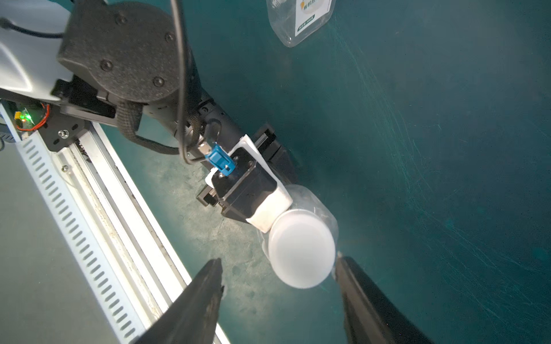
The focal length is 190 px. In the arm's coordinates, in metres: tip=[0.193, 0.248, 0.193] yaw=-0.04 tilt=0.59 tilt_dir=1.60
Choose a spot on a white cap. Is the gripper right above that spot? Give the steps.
White cap: pixel (301, 242)
Spot straight below the gripper: (278, 255)
Error right in the image ≈ 0.015 m
Error up in the image ≈ 0.008 m
Image right, in the arm's axes = (cos(yaw), sin(yaw)) = (cos(-0.04), sin(-0.04)) = (0.999, -0.040)
Image up, in the arm's axes = (-sin(yaw), cos(yaw)) = (0.040, 0.999)
Move = error right × image right + error up × image up = 0.015 × (0.999, -0.040) + 0.008 × (0.040, 0.999) = (0.015, 0.007) m
New position = tip + move = (0.193, 0.248) + (0.015, 0.007) = (0.208, 0.255) m
Length of the move = √(0.015² + 0.007²) = 0.017 m
Lined up (within 0.02 m)? 0.017 < 0.02, so yes
